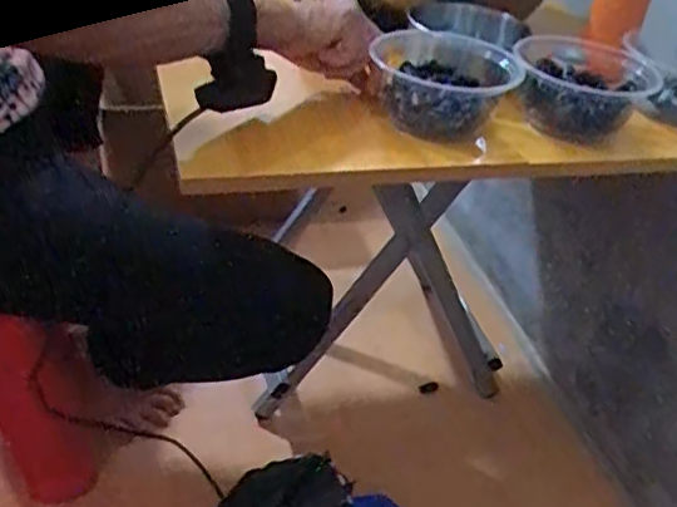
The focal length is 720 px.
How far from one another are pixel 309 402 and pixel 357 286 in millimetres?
234

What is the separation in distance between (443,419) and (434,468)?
0.078 metres

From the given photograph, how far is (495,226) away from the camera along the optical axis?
1373mm

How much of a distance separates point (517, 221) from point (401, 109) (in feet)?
2.320

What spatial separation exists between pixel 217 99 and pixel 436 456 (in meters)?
0.683

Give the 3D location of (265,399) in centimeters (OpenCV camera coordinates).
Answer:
(-10.2, 20.3, 100.4)

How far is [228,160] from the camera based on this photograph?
69.7cm

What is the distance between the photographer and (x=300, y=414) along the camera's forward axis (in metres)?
1.067

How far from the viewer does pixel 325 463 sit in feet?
2.756

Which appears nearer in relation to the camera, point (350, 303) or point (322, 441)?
point (350, 303)

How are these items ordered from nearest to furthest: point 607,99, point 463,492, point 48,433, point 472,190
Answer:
point 607,99, point 48,433, point 463,492, point 472,190

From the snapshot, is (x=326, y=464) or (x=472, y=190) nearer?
(x=326, y=464)

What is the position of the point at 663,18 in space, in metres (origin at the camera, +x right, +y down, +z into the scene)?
(0.360, -0.260, 0.801)

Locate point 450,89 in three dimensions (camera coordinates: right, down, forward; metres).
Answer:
(0.102, -0.149, 0.659)

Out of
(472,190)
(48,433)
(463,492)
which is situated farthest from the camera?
(472,190)

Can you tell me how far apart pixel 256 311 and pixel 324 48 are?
291 millimetres

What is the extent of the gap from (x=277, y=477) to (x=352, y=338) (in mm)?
347

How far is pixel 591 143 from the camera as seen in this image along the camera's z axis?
2.285 ft

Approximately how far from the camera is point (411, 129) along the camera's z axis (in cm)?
70.6

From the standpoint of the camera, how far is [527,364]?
3.830 ft

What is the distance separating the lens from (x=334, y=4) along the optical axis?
2.134ft

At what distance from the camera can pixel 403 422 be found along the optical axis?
1092 millimetres

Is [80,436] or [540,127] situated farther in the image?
[80,436]
